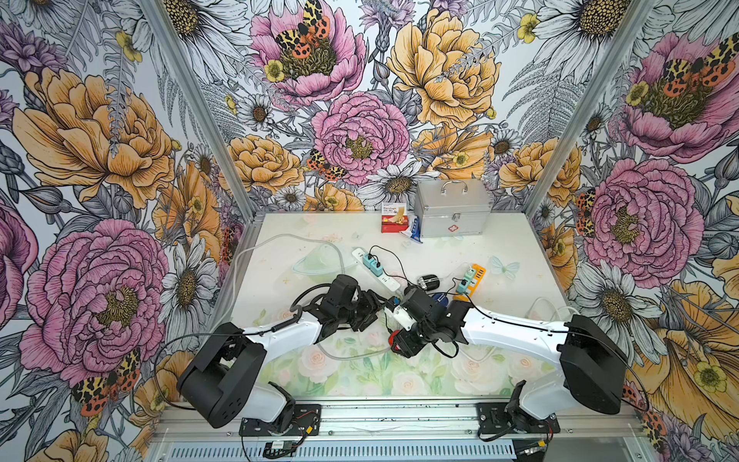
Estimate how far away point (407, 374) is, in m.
0.83
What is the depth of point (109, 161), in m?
0.61
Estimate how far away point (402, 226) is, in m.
1.15
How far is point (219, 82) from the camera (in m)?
0.87
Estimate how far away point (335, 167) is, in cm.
110.7
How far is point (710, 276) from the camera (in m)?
0.59
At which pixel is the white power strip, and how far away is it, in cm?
(359, 253), 108.1 cm
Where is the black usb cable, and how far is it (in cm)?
(404, 277), 100.9 cm
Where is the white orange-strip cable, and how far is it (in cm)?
(557, 310), 92.0 cm
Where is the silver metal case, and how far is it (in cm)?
(443, 208), 108.1 cm
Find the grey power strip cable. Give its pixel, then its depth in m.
(281, 236), 1.164 m
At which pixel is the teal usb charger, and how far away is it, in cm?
(372, 264), 98.8 cm
